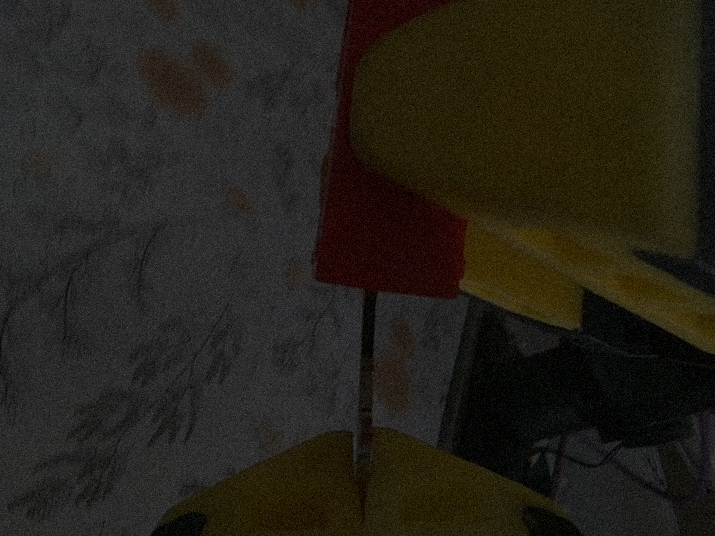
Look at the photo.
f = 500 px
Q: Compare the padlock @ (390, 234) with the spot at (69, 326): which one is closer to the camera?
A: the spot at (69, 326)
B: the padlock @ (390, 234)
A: B: the padlock @ (390, 234)
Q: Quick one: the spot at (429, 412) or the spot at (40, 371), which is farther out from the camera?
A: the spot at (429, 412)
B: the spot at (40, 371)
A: A: the spot at (429, 412)
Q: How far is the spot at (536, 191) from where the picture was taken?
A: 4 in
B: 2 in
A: B: 2 in
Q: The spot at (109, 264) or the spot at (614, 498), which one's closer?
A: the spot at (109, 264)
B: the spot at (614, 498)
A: A: the spot at (109, 264)
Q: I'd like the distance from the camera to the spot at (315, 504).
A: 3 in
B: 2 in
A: A: 3 in
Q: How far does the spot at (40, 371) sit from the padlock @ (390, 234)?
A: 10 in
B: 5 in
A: B: 5 in
